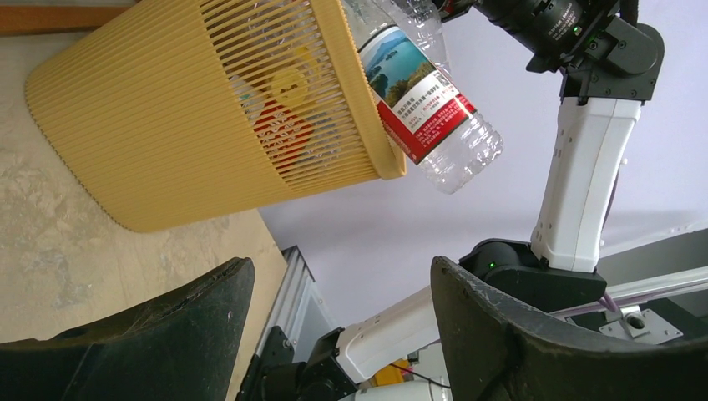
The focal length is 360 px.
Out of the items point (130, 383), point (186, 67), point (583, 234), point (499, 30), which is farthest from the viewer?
point (499, 30)

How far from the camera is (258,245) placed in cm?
64.1

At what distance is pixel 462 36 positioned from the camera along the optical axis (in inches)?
23.19

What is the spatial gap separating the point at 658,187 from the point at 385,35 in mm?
782

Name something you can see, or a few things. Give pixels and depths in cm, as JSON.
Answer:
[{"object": "red-label bottle", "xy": [426, 109], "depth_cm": 26.1}]

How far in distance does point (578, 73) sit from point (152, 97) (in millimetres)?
388

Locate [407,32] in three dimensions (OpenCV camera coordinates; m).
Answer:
(0.045, -0.160, 0.333)

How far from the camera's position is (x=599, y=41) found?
0.315 meters

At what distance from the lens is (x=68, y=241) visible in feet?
1.063

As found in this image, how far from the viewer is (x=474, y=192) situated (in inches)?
28.97

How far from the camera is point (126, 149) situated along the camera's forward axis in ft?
1.044

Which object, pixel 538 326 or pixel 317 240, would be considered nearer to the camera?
pixel 538 326

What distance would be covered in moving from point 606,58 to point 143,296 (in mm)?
511

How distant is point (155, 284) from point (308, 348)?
1.242ft

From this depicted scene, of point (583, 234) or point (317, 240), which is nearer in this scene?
point (583, 234)

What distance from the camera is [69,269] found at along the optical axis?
1.044 feet

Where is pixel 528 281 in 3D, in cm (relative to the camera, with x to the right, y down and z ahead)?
(17.8, 8.1, 37.7)

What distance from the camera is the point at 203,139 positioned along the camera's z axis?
304 millimetres
